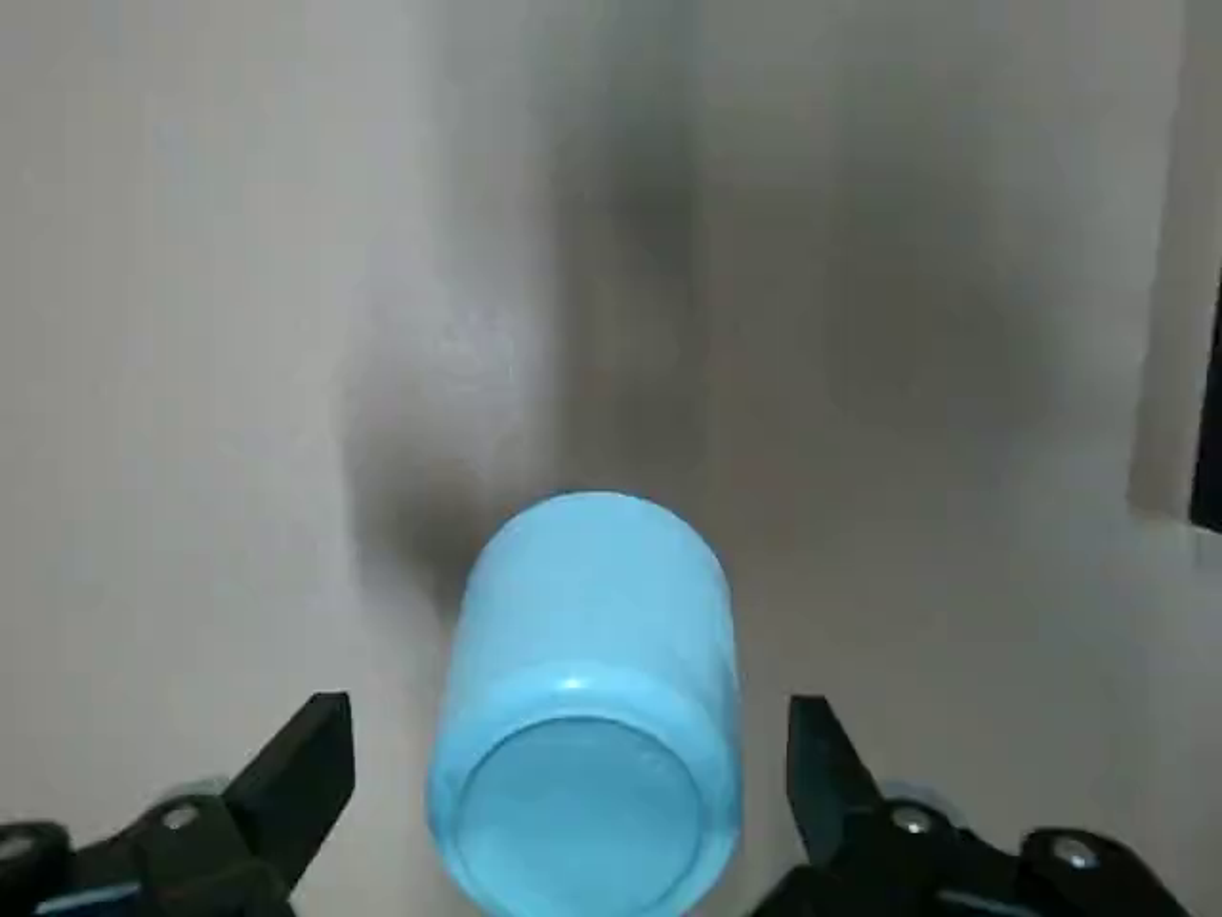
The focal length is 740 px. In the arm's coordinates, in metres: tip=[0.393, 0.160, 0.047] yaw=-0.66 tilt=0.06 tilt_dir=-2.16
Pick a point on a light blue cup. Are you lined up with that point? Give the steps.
Light blue cup: at (589, 717)
Spot straight below the gripper: (575, 709)
Offset right in the image ~ 0.004 m
Offset up in the image ~ 0.016 m
Image right, in the arm's axes = (cos(yaw), sin(yaw)) = (cos(-0.66), sin(-0.66)) = (0.790, -0.613)
Image up, in the arm's axes = (-sin(yaw), cos(yaw)) = (0.613, 0.790)
Move = offset right * image right + offset up * image up = 0.004 * (0.790, -0.613) + 0.016 * (0.613, 0.790) = (0.013, 0.010) m
Target = tip + move = (0.393, 0.160) + (0.013, 0.010) = (0.406, 0.170) m
Distance to move = sqrt(0.013**2 + 0.010**2) = 0.016 m
Lined up (within 0.02 m)? 0.016 < 0.02, so yes
